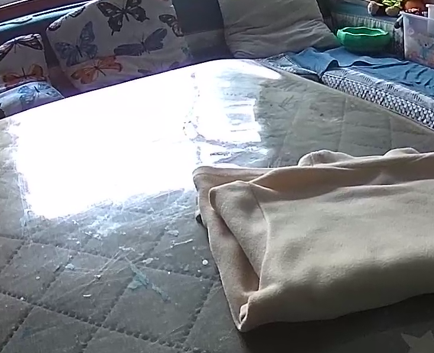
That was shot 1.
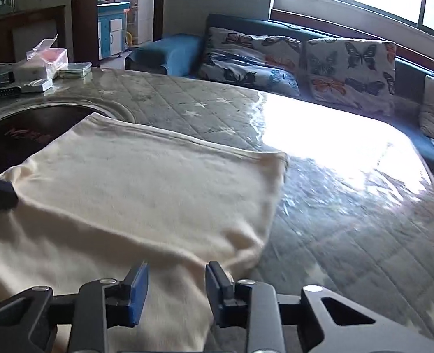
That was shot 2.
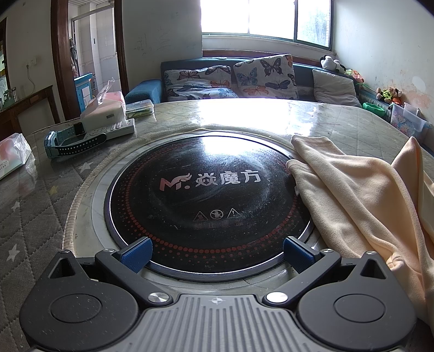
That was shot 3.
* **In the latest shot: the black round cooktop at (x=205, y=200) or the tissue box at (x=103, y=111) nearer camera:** The black round cooktop
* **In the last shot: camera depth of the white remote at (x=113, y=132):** 0.306 metres
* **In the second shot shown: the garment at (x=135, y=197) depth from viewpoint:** 0.278 metres
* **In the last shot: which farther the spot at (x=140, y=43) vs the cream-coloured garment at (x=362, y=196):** The spot at (x=140, y=43)
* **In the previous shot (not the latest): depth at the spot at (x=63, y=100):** 0.485 metres
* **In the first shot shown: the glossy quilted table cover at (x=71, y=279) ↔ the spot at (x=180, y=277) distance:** 0.072 metres
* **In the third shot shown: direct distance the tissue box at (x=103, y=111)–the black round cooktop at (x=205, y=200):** 0.272 metres
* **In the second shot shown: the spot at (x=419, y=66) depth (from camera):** 1.753 metres
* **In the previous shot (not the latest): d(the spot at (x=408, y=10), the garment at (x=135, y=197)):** 3.046 metres
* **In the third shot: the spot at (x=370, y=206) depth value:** 0.162 metres
